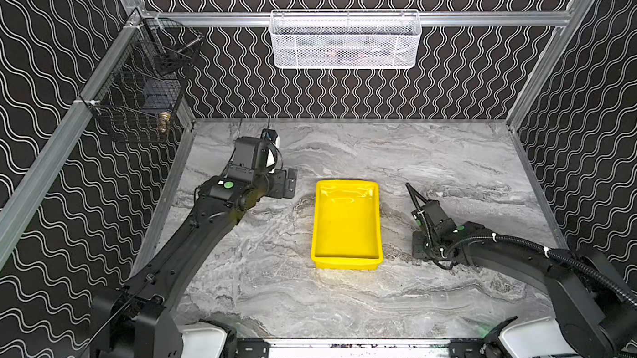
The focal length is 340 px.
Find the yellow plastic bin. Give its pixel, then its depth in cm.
(347, 234), 93.0 cm
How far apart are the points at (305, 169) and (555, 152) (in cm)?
76.6
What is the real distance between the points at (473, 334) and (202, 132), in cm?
102.7
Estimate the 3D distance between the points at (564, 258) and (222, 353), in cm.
61.1
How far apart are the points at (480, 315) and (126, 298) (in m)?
0.762
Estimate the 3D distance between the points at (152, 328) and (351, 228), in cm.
61.6
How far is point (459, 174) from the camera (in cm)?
108.7
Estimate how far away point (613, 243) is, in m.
0.810
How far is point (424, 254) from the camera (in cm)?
83.0
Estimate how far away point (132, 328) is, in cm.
45.3
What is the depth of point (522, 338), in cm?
60.0
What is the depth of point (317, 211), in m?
0.922
